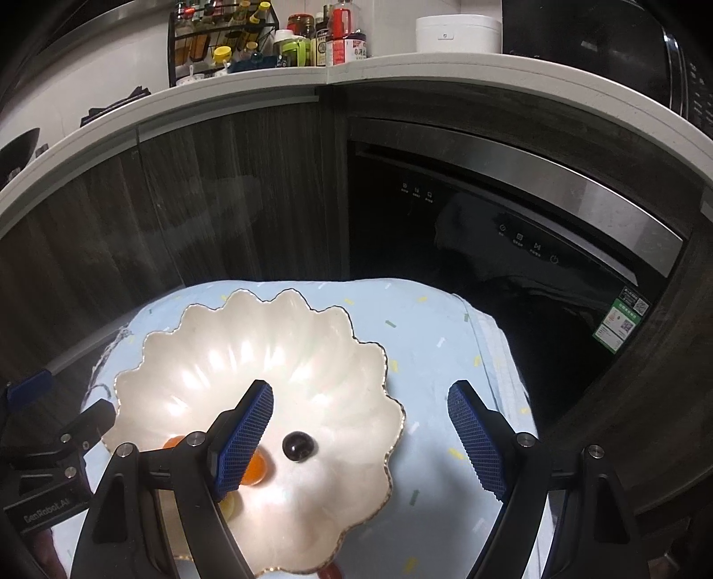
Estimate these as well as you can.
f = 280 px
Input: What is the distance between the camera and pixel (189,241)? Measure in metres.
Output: 0.455
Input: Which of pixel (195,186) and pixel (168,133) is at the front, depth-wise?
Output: pixel (168,133)
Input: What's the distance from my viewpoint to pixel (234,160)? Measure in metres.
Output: 0.422
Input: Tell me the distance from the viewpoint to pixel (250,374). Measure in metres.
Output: 0.283
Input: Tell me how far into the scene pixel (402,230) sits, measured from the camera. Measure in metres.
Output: 0.500
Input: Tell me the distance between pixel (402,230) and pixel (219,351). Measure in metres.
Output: 0.379
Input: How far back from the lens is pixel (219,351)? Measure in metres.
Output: 0.283
